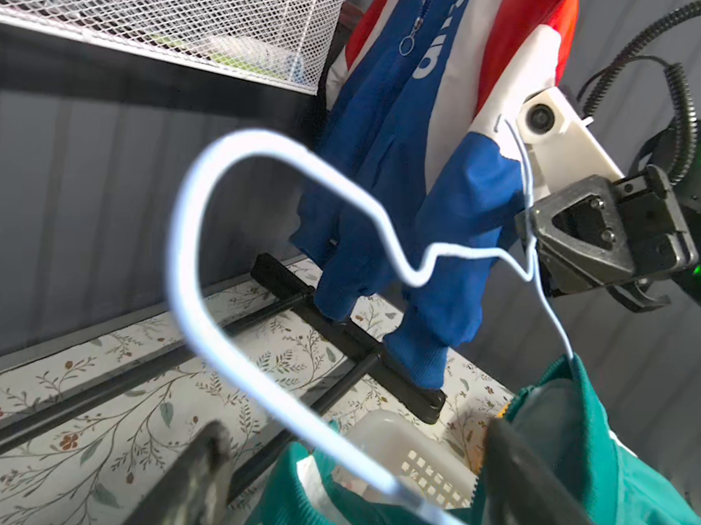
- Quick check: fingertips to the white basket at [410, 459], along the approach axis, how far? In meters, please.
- 0.197 m
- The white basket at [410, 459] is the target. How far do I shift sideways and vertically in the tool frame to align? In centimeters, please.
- right: 6.0 cm and down: 30.9 cm
